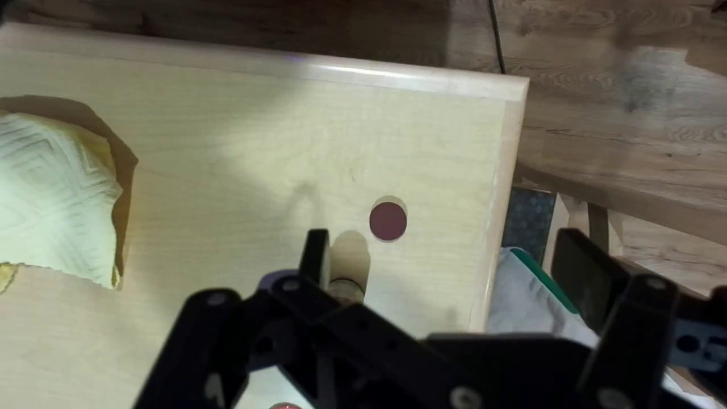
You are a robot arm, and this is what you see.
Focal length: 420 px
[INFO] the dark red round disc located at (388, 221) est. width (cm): 4.0
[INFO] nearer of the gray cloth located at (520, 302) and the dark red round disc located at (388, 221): dark red round disc
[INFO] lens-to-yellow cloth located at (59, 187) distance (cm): 41.1
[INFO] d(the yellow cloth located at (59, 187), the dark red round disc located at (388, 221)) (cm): 32.9
